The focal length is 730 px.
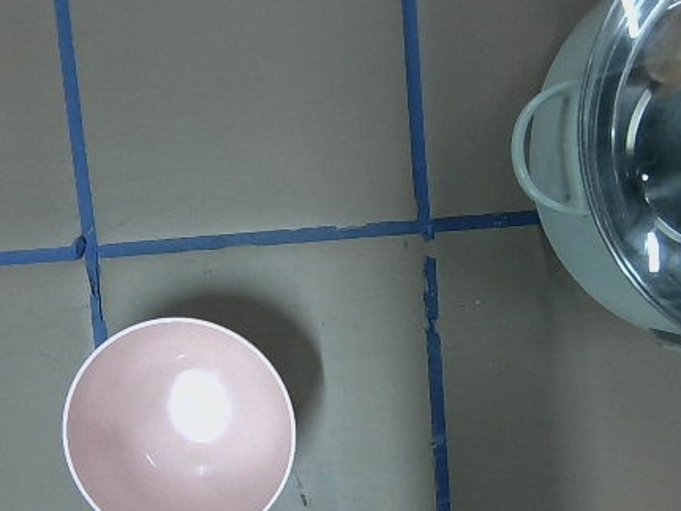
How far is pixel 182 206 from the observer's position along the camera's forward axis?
0.522m

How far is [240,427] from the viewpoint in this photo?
1.704 ft

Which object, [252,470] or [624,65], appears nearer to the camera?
[624,65]

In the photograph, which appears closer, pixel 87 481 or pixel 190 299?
pixel 87 481

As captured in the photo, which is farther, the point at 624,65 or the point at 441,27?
the point at 441,27

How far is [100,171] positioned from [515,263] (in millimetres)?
301

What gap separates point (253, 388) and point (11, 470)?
19.5 cm

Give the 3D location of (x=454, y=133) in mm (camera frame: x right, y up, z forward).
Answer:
(79, 84, 518)

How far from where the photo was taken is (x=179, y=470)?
51.8cm

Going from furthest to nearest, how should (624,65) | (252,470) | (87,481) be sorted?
(252,470)
(87,481)
(624,65)

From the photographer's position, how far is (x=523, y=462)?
52.9cm

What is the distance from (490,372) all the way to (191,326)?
21.5cm

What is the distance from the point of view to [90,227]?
52.2 centimetres

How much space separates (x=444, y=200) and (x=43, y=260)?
0.289 m

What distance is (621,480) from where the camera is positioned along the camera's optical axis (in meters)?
0.529

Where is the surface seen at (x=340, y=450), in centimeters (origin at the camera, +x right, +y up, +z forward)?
(0.0, -14.2, 52.9)

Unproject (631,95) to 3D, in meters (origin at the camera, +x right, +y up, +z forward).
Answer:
(0.183, 0.100, 0.471)

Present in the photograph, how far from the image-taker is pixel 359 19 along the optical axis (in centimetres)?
51.5

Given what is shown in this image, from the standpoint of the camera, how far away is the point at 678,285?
1.306 feet

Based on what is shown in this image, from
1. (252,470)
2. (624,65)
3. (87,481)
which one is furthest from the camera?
(252,470)

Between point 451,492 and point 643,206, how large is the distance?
0.241 meters

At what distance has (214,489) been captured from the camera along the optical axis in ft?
1.663

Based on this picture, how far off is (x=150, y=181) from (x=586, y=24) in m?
0.303
